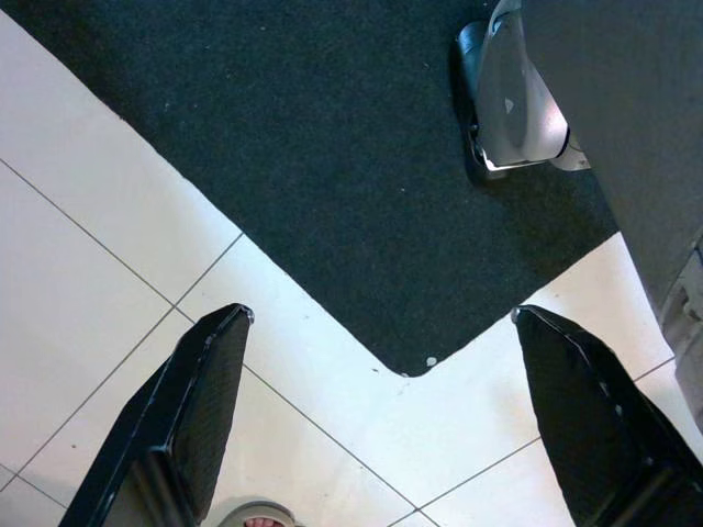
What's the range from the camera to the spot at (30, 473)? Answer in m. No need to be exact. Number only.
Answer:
0.92
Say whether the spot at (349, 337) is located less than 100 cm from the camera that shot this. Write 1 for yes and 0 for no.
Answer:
1
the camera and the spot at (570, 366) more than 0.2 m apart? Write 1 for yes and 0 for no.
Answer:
0
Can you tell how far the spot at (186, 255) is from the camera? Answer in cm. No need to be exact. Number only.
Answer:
69
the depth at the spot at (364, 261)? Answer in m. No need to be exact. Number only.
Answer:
0.66
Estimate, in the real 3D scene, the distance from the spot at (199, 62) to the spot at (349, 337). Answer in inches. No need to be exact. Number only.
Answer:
18
